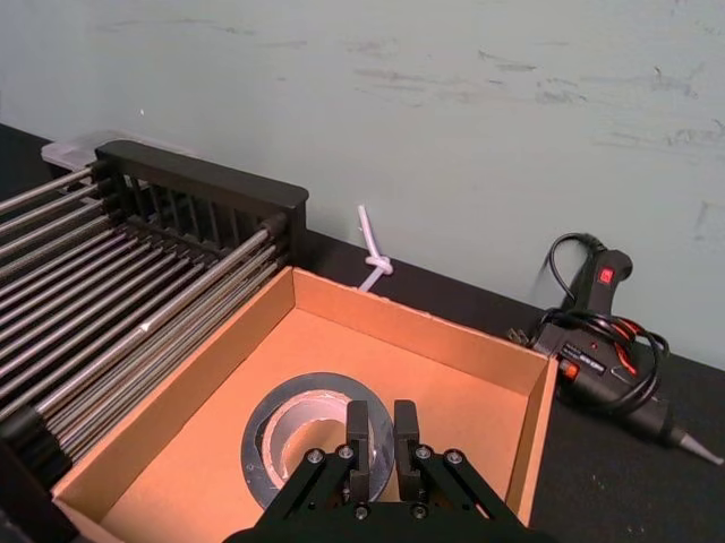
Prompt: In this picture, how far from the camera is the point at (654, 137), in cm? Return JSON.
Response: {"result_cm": 28.0}

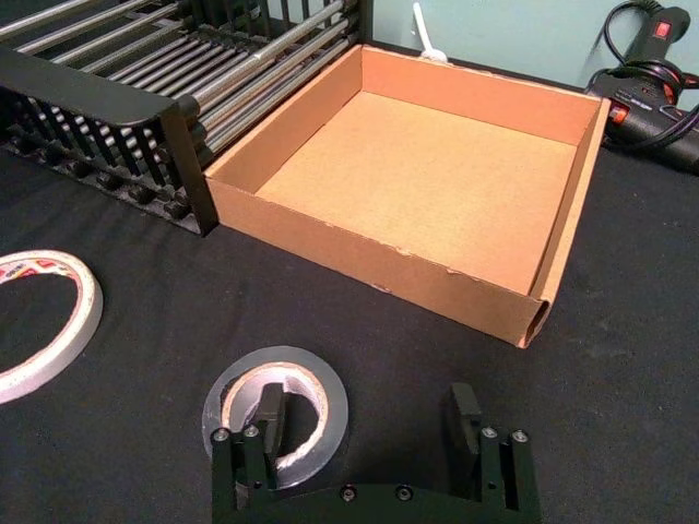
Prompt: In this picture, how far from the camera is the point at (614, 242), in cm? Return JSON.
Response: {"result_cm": 26.3}

